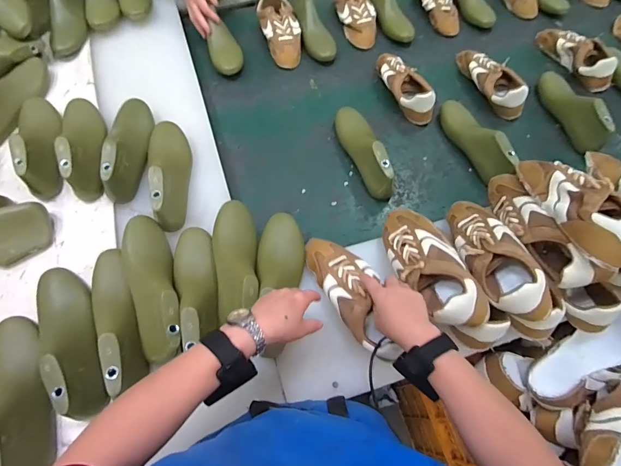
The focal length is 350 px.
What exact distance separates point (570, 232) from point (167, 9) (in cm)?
110.2

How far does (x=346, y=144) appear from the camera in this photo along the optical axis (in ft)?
2.68

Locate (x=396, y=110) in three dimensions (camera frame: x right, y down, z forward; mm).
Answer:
(215, -308, 903)

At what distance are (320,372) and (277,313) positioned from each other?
204mm

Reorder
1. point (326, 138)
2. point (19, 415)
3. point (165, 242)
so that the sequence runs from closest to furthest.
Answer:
point (19, 415), point (165, 242), point (326, 138)

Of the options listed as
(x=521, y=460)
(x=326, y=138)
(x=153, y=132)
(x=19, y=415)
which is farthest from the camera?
(x=326, y=138)

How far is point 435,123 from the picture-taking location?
886 mm

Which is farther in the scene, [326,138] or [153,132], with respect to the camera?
[326,138]

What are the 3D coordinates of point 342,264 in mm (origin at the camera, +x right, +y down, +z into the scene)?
(53, 54, 604)

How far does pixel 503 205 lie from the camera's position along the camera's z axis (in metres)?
0.64

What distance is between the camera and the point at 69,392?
0.47 metres

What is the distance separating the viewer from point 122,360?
503 mm

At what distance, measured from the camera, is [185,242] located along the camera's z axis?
24.43 inches

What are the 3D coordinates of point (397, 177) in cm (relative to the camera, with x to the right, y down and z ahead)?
(19.5, -12.6, 81.2)

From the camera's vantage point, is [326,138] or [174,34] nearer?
[326,138]

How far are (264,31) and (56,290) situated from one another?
0.81m

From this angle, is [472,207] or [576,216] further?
[472,207]

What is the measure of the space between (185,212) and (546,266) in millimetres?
641

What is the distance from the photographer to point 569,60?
3.200ft

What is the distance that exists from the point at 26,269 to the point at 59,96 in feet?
1.42

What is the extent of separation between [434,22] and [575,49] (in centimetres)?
37.3

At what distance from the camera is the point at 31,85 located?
79.4 centimetres

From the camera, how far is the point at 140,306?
1.798 ft
